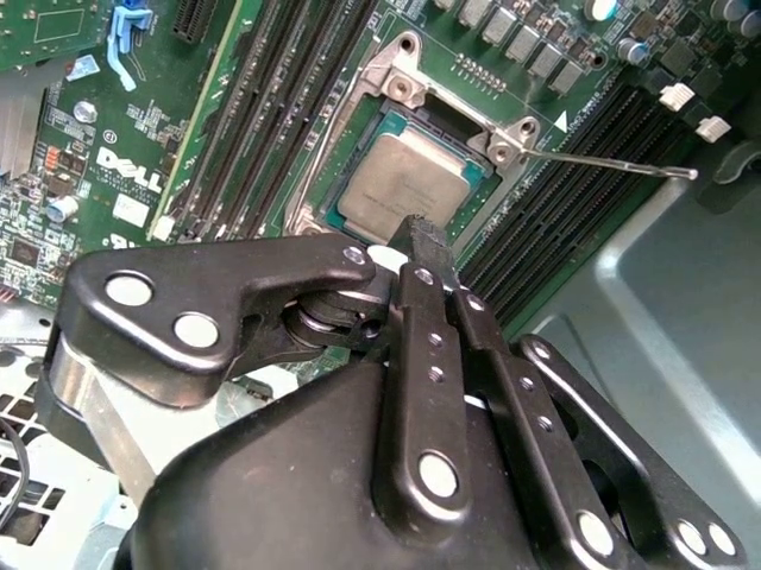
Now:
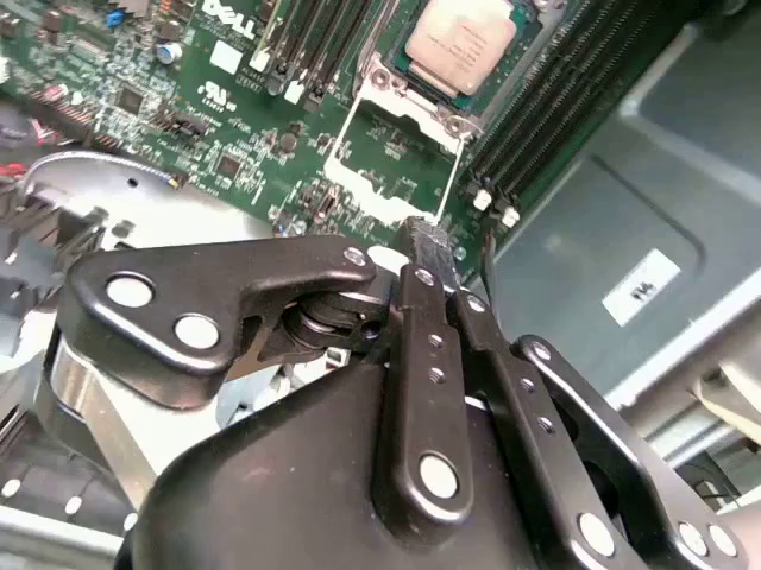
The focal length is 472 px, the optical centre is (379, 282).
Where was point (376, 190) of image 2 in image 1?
hidden
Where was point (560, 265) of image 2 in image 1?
hidden
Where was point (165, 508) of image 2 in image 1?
on the gripper
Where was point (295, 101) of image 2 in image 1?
hidden
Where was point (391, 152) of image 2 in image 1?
hidden
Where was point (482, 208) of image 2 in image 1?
hidden
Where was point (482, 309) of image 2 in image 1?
on the gripper
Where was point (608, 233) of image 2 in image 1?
hidden
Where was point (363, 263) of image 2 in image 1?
on the gripper
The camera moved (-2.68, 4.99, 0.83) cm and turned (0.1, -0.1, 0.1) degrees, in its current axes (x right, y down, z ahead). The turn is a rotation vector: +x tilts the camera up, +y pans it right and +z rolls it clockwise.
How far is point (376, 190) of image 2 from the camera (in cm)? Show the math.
In image 1: hidden, so can't triangulate
Depth ~ 21.9 cm
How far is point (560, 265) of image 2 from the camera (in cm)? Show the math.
In image 1: hidden, so can't triangulate
Depth ~ 23.5 cm
